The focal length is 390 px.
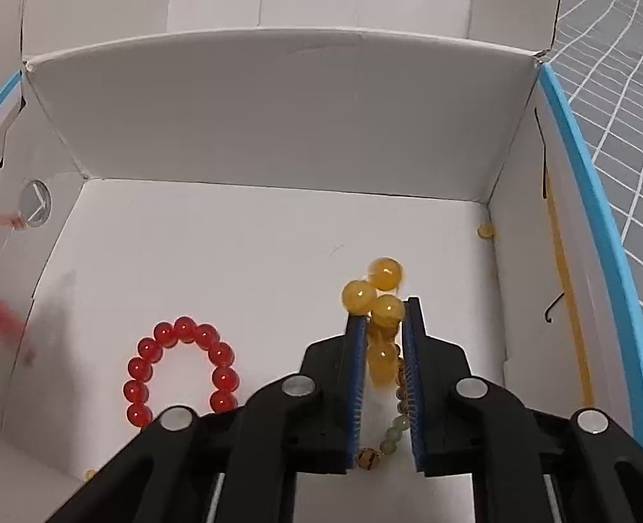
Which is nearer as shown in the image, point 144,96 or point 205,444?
point 205,444

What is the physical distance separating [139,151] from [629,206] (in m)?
0.38

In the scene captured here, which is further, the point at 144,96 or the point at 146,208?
the point at 146,208

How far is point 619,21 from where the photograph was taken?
450 millimetres

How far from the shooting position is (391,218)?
9.95 inches

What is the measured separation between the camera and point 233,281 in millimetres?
238

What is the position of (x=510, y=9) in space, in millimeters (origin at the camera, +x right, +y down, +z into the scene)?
(124, -171, 204)

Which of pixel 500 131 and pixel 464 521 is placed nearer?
pixel 464 521

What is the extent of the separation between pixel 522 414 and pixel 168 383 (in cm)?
19.4

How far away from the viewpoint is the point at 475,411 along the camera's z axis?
68 millimetres

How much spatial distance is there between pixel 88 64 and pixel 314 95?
0.15 meters

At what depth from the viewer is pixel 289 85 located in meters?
0.20

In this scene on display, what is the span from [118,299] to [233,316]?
0.08 m

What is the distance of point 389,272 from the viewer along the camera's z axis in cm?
12.2

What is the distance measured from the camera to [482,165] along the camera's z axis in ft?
0.73

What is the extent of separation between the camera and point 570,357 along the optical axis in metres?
0.12

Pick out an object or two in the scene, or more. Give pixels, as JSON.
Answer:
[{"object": "yellow bead bracelet", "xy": [381, 294]}, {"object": "red bead bracelet", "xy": [183, 371]}]

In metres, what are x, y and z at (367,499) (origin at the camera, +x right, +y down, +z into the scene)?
(0.018, 0.119, 0.170)
